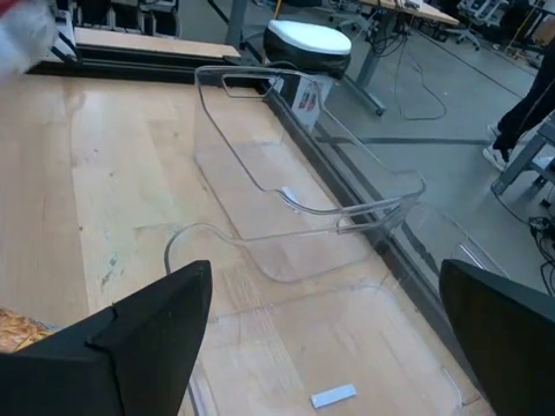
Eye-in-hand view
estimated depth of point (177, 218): 39.0 centimeters
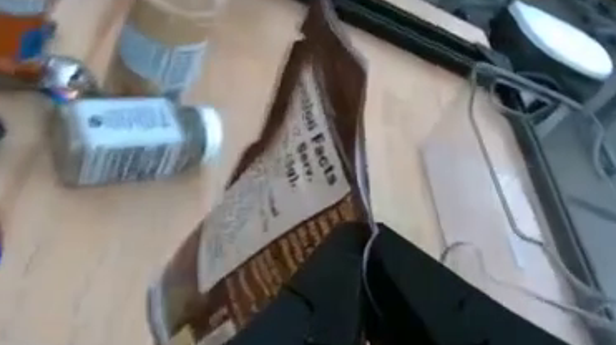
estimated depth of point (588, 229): 232.4 centimeters
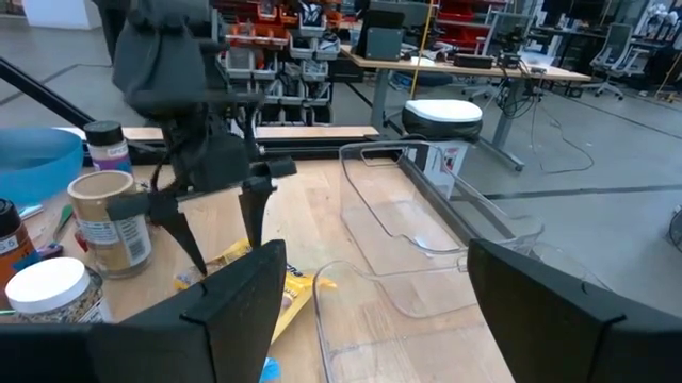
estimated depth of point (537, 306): 7.4 centimeters
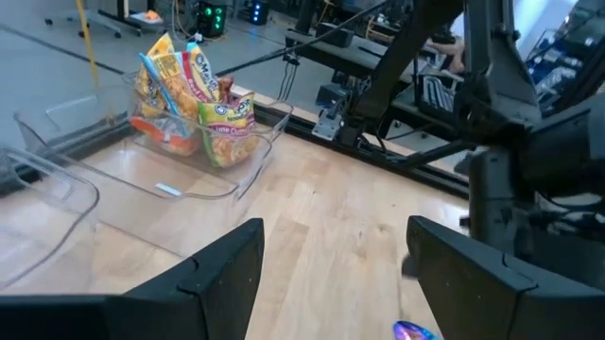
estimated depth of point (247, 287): 8.7 centimeters
